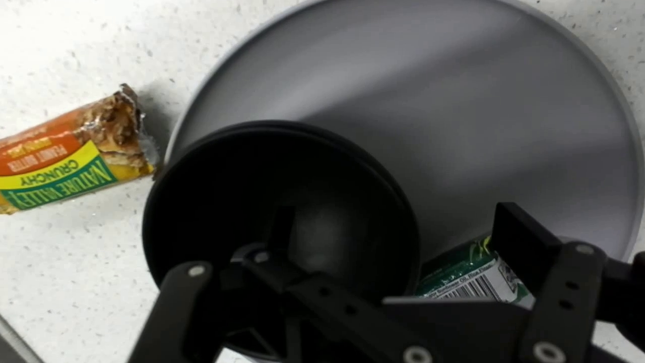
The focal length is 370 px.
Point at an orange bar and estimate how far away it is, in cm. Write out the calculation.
Pixel: (70, 157)
Edges: (58, 116), (82, 194)
Span in pixels = sqrt((82 - 58)^2 + (194 - 116)^2) = 82 px
True span: about 4.2 cm
Depth = focal length * true span / span in pixels = 370 * 4.2 / 82 = 19.0 cm
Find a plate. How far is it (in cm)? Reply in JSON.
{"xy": [453, 101], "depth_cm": 19.2}
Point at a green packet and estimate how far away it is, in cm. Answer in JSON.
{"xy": [468, 277], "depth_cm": 20.4}
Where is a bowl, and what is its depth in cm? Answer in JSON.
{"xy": [332, 226], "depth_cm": 20.6}
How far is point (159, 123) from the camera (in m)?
0.21
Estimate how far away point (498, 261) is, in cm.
20.2
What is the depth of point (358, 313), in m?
0.08
